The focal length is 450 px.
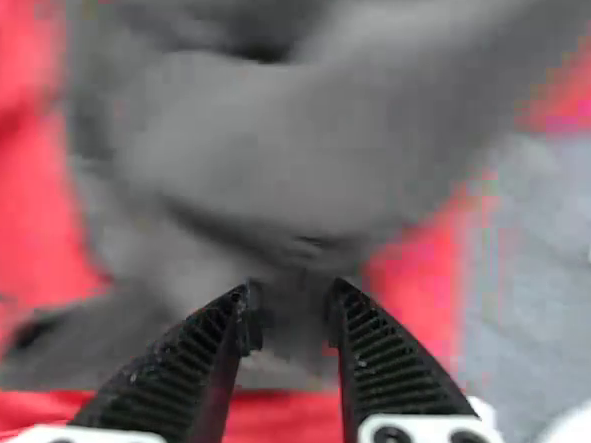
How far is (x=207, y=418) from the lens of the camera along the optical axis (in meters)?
0.090

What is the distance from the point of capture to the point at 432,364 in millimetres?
93

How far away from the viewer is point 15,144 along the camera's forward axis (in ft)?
0.486

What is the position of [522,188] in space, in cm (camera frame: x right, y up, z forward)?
(7.3, 1.1, 15.2)

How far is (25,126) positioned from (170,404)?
111mm

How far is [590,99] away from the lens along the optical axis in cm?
14.1

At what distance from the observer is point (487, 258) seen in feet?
0.523

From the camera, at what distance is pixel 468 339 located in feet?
0.556

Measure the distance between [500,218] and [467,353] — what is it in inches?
2.07

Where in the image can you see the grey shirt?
(271,138)

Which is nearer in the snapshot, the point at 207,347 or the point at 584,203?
the point at 207,347

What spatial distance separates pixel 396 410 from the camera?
0.267 ft

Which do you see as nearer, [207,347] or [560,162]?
[207,347]

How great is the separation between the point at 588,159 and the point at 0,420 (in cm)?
23.5

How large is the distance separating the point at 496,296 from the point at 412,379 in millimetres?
89

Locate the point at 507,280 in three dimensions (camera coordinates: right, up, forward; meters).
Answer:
(0.074, -0.021, 0.163)

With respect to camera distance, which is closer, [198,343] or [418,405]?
[418,405]

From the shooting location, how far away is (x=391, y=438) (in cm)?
7.5
